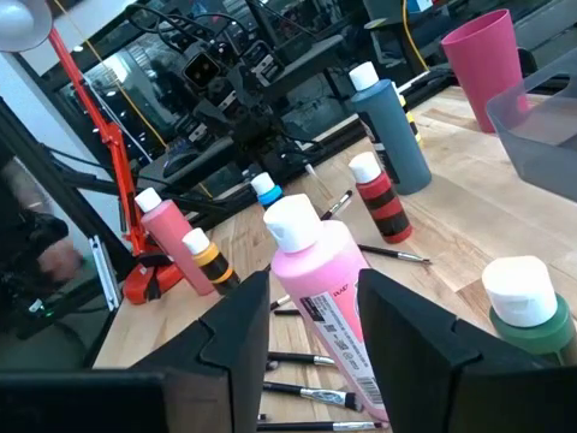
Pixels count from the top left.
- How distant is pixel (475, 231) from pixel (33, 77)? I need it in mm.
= 3769
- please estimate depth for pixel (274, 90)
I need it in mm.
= 567
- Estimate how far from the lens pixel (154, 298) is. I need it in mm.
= 641
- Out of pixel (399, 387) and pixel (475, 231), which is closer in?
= pixel (399, 387)
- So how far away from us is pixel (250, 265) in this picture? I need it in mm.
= 561
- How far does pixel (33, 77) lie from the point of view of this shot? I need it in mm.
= 3138
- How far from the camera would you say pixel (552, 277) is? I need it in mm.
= 288
